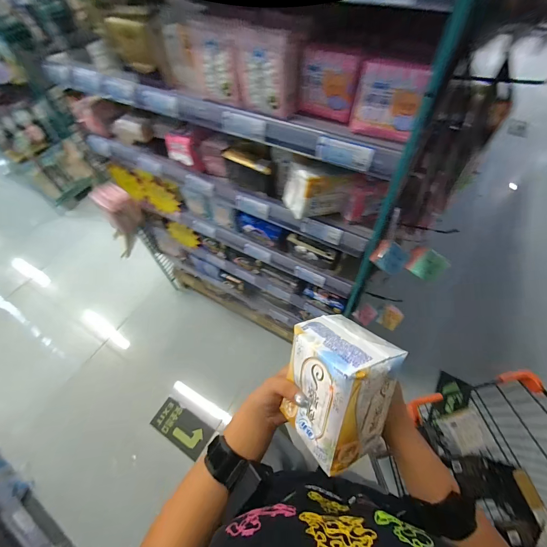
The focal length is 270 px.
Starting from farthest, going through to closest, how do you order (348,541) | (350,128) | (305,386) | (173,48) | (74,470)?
(74,470) → (173,48) → (350,128) → (305,386) → (348,541)

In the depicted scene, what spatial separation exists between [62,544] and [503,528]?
61.56 inches

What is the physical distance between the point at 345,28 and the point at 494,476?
1.107 meters

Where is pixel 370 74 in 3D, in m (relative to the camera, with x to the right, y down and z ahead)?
(0.137, -0.281, 0.378)

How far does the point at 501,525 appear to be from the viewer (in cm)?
69.8

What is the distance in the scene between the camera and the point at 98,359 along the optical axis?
1831 mm

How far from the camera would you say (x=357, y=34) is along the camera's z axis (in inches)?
17.50

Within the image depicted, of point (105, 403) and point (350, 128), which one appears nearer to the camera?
point (350, 128)

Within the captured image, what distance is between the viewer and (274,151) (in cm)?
58.3

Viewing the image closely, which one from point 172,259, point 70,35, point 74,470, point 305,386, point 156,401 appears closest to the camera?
point 305,386

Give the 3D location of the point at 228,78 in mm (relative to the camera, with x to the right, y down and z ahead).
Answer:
(-79, -346, 477)

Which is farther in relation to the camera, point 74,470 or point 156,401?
point 156,401

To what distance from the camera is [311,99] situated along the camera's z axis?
1.536 ft

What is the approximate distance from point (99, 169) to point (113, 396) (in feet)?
5.445

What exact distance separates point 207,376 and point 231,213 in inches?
70.54

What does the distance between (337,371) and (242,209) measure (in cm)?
54.3

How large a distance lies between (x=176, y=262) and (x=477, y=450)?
4.741ft

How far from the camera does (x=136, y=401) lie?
6.650ft

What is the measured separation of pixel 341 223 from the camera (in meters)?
0.601

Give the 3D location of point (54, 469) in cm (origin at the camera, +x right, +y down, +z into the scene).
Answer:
(-133.3, 119.0, 162.9)

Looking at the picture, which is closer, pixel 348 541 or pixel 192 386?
pixel 348 541

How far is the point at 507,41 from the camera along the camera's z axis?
1.122ft

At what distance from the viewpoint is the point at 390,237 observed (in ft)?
1.776
